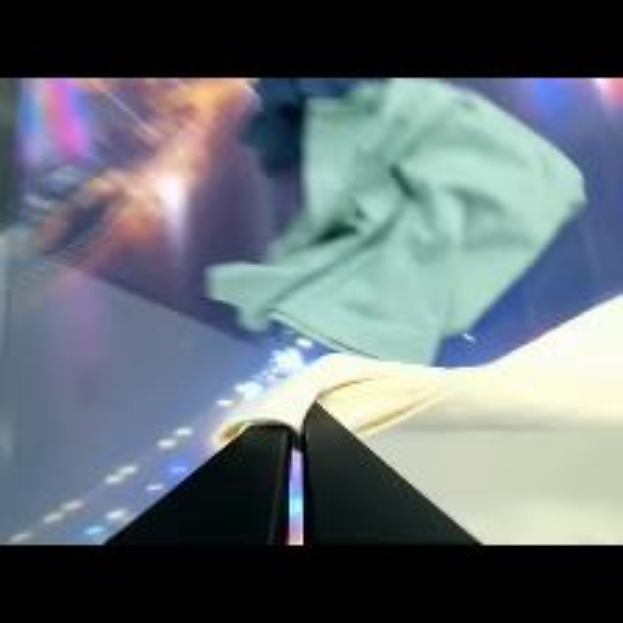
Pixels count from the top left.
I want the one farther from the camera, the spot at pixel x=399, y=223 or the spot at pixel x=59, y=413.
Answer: spot at pixel x=59, y=413
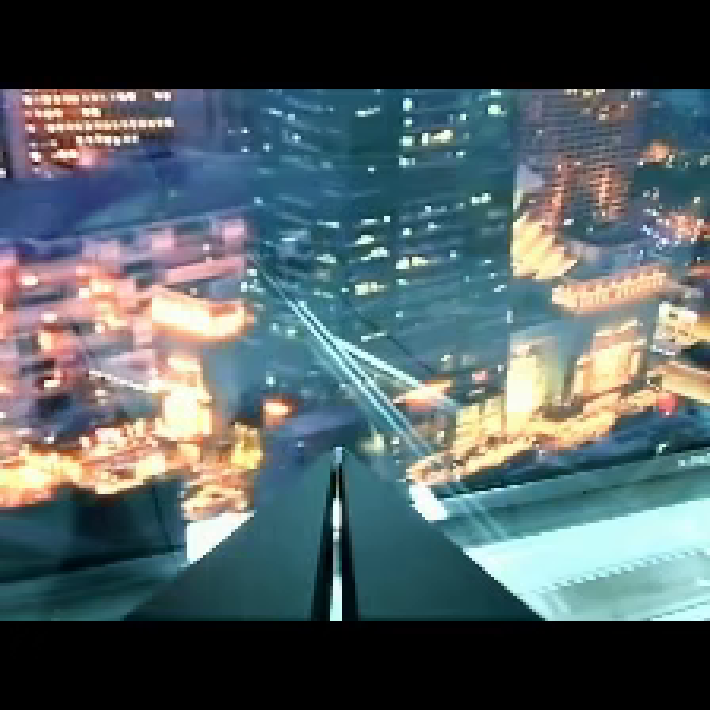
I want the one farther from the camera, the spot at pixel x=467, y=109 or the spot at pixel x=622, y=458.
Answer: spot at pixel x=622, y=458
